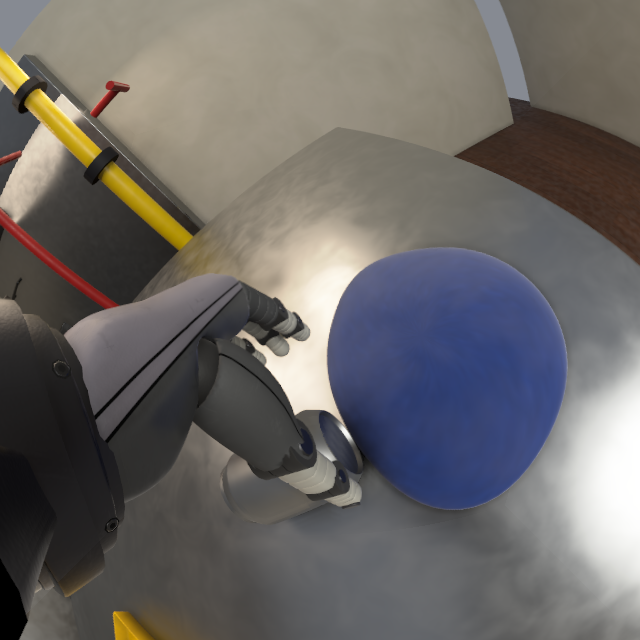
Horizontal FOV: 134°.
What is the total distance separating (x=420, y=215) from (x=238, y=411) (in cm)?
32.0

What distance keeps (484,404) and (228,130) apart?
169.6cm

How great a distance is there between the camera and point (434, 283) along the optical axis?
224mm

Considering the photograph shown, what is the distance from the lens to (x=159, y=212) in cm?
102.5

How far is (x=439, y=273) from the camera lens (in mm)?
228

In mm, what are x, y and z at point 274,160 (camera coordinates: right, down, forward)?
(-276, -968, 1452)

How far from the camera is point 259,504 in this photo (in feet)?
0.51

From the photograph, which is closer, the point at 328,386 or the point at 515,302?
the point at 515,302

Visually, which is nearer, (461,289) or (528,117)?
(461,289)

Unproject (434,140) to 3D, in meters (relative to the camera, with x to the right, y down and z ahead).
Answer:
(0.845, -1.324, 1.593)

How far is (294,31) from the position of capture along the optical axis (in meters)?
0.91

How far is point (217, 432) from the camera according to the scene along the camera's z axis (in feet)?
0.24

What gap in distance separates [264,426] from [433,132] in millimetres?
2196

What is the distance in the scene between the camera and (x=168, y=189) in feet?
4.39

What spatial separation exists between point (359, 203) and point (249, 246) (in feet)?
0.77

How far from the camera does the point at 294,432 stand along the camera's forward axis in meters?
0.09

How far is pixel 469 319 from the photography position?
184 mm

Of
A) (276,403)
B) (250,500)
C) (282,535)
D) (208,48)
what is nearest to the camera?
(276,403)

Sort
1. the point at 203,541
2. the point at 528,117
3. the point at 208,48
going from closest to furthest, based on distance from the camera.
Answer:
the point at 203,541 → the point at 208,48 → the point at 528,117

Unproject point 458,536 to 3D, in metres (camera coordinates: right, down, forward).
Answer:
(0.095, 0.148, 0.128)

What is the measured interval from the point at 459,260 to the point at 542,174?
1853 millimetres

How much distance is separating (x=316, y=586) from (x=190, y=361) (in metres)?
0.23

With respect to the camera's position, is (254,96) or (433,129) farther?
(433,129)
